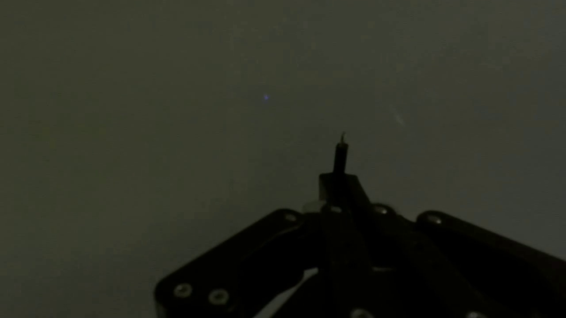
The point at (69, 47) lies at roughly 19.0 centimeters from the camera.
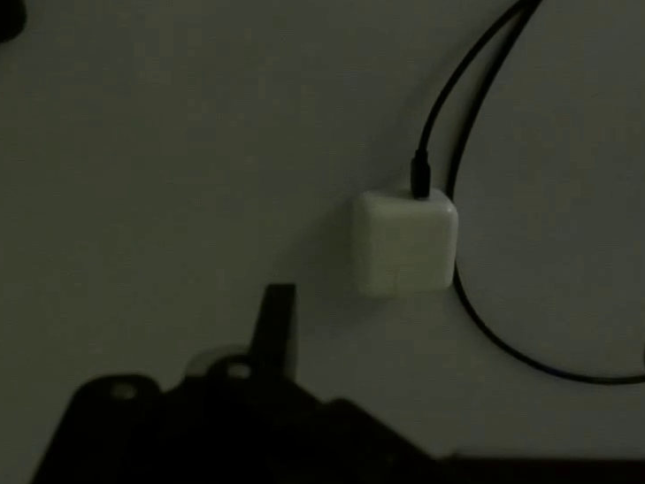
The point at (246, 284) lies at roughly 31.4 centimeters from the camera.
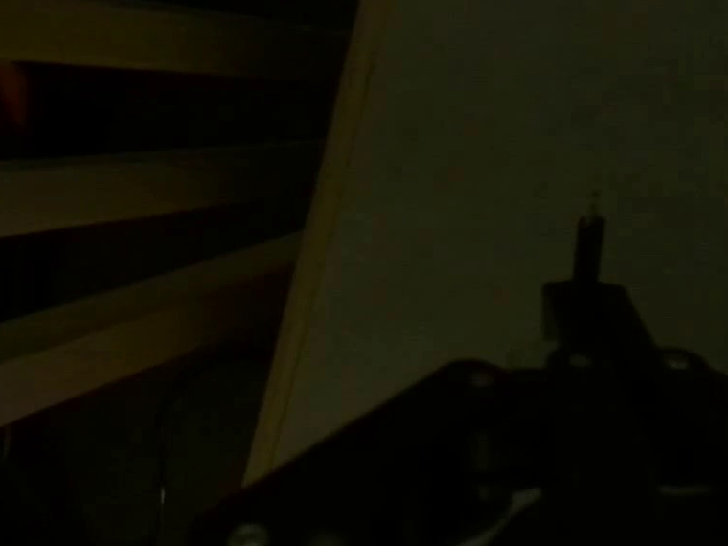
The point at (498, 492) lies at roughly 12.3 centimeters from the camera.
